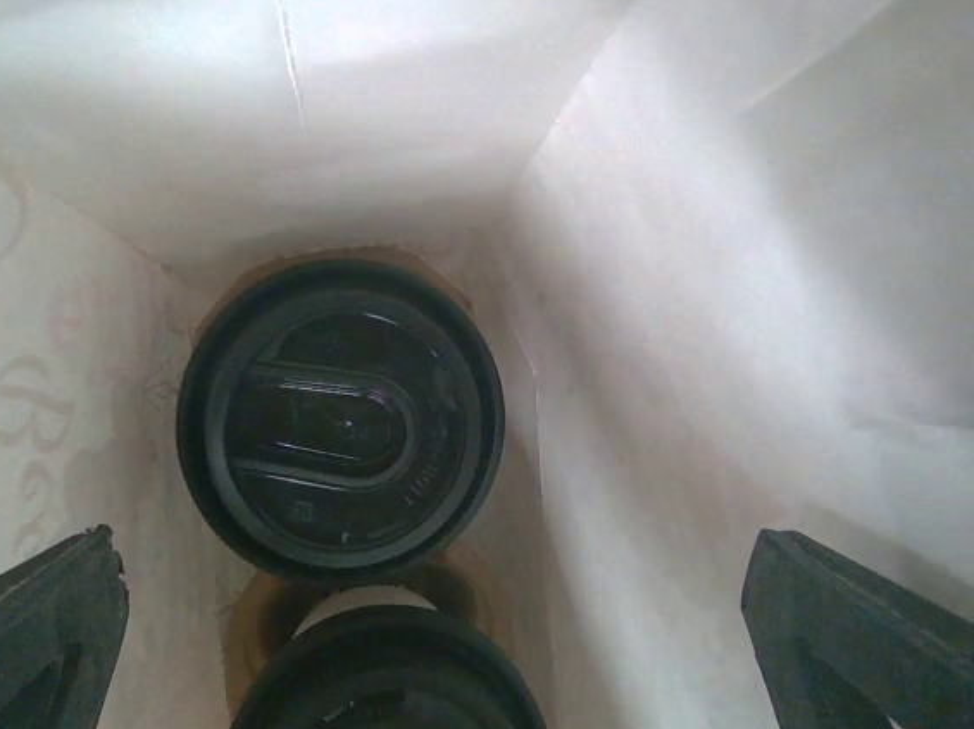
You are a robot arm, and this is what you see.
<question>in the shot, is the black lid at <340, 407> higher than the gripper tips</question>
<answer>yes</answer>
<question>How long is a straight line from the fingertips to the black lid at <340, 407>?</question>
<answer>about 84 millimeters</answer>
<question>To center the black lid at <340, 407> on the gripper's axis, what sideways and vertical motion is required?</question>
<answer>left: 24 millimeters and down: 23 millimeters</answer>
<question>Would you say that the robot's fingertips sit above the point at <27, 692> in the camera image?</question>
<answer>yes</answer>
